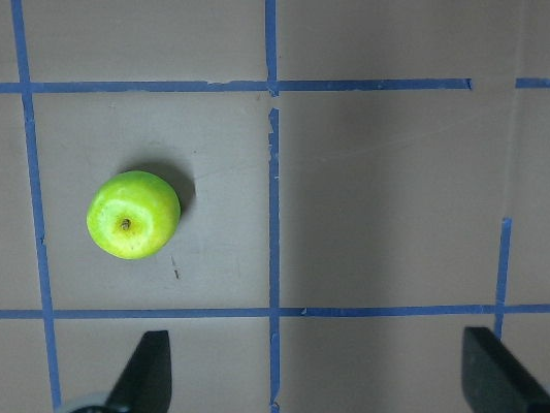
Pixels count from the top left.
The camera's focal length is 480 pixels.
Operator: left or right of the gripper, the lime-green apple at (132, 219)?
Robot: Left.
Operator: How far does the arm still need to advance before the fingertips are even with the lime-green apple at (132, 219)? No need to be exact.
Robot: Roughly 10 in.
